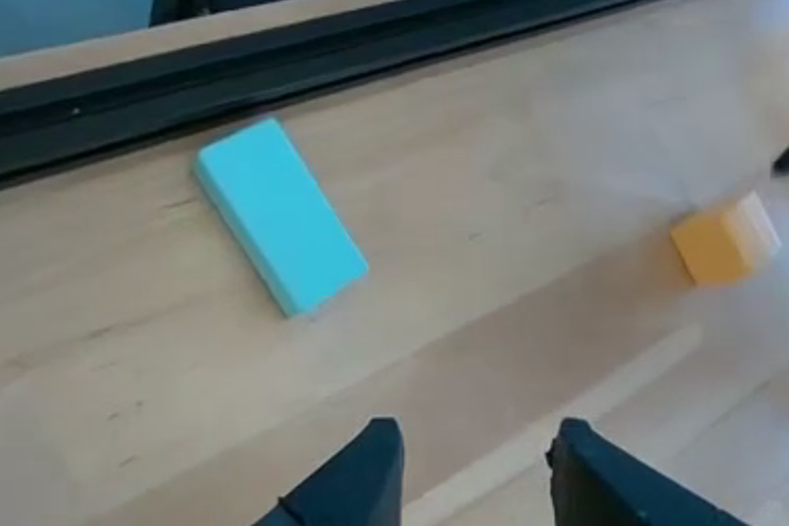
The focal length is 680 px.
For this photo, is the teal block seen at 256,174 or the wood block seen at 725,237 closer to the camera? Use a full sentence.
In this photo, of the teal block seen at 256,174 and the wood block seen at 725,237, the one closer to the camera is the teal block.

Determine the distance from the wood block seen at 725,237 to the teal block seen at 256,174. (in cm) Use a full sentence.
The actual distance between the wood block seen at 725,237 and the teal block seen at 256,174 is close to 22.2 cm.

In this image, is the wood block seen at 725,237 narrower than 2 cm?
No.

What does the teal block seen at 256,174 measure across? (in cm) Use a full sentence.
Edge to edge, the teal block seen at 256,174 spans 3.2 cm.

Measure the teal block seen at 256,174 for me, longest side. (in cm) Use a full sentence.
The longest side of the teal block seen at 256,174 is approximately 6.0 cm.

